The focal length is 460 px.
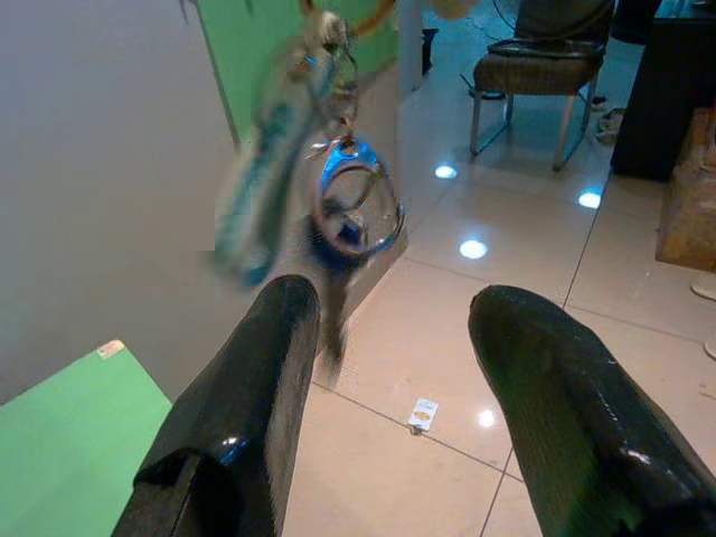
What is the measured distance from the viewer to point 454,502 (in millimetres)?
887

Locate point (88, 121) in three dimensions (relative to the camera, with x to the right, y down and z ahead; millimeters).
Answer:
(-333, -184, 553)

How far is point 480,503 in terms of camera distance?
884 millimetres

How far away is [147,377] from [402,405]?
0.651 meters

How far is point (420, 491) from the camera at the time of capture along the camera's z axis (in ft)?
2.972

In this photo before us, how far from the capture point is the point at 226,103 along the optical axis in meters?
0.712

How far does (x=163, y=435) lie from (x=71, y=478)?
491mm

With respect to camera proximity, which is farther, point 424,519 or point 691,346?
point 691,346

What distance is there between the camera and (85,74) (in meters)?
0.534

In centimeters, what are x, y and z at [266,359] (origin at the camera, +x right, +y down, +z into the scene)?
(-1.4, 1.3, 6.9)

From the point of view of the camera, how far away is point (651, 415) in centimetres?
6.1

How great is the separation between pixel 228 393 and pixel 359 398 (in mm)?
1042

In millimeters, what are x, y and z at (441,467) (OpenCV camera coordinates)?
(167, 405, 938)

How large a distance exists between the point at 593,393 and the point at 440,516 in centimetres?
93.3

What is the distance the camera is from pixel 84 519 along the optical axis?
41.0cm

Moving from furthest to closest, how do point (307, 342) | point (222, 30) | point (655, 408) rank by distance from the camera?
point (222, 30)
point (307, 342)
point (655, 408)

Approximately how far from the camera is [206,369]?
70 millimetres

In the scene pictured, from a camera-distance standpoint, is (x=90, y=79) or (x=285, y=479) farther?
(x=90, y=79)

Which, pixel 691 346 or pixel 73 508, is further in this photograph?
pixel 691 346

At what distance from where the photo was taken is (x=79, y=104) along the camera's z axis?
53.8 cm

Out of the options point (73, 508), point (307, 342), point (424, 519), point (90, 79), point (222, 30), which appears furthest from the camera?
point (424, 519)

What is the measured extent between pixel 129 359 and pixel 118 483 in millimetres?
160
